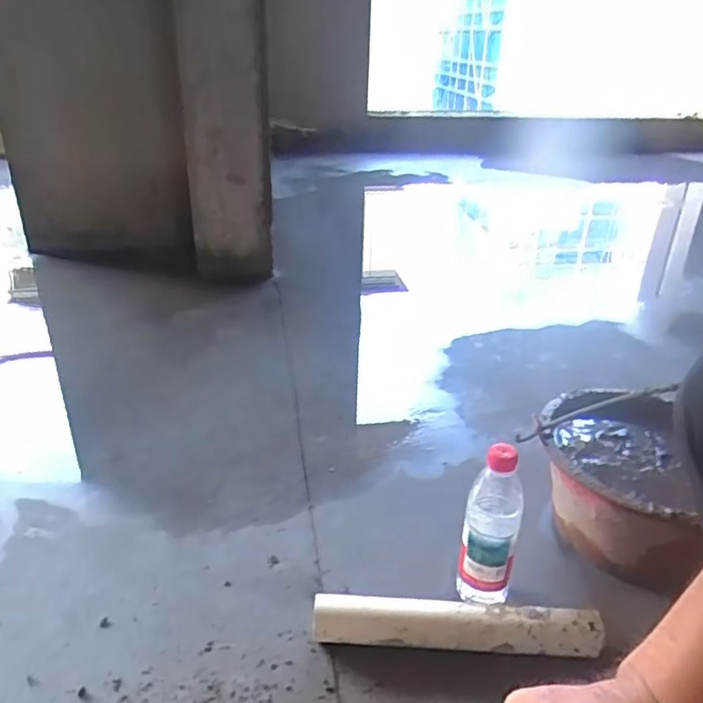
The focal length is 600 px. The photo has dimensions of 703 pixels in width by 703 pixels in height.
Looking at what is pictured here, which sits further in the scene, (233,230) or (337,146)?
(337,146)

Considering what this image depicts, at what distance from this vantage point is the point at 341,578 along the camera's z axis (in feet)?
2.591

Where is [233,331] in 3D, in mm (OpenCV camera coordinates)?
(-279, -48, 1415)

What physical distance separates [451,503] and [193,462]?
425 millimetres

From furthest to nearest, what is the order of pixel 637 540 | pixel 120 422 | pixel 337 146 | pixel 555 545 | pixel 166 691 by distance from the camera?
pixel 337 146
pixel 120 422
pixel 555 545
pixel 637 540
pixel 166 691

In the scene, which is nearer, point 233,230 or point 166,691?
point 166,691

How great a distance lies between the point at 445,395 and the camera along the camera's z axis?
1.192 meters

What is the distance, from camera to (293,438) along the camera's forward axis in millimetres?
1051

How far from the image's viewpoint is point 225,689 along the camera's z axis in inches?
25.46

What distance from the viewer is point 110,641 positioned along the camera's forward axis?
0.696m

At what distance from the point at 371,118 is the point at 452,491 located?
208.8 cm

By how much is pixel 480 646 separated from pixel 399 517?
24.8cm

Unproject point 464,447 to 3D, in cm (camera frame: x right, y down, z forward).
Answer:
(19.7, 16.7, 104.5)

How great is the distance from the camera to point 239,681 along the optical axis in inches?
25.81

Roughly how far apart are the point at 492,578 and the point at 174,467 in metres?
0.539

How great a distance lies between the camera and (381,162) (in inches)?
110.60

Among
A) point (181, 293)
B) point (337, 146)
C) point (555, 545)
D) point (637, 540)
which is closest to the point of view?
point (637, 540)

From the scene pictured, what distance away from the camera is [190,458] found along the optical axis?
100.7cm

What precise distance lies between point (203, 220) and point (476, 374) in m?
0.789

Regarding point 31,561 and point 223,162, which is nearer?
point 31,561

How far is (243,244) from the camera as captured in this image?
1.684 meters

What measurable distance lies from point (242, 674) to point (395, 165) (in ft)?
8.301

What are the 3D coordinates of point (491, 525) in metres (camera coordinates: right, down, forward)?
(0.161, 0.201, 0.693)
